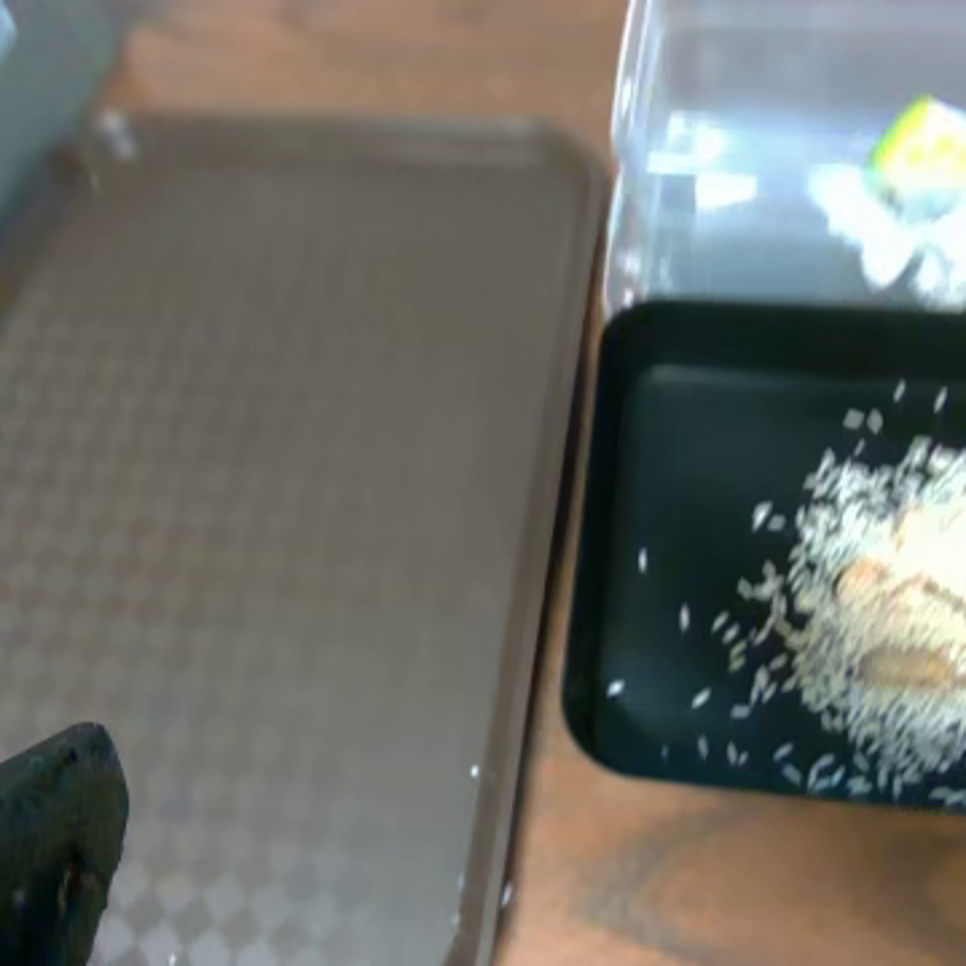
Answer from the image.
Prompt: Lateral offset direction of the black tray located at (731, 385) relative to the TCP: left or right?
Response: Right

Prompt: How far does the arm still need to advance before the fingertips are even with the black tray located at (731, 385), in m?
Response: 0.283 m

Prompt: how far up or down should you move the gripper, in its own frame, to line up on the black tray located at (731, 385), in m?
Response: Down: 0.047 m

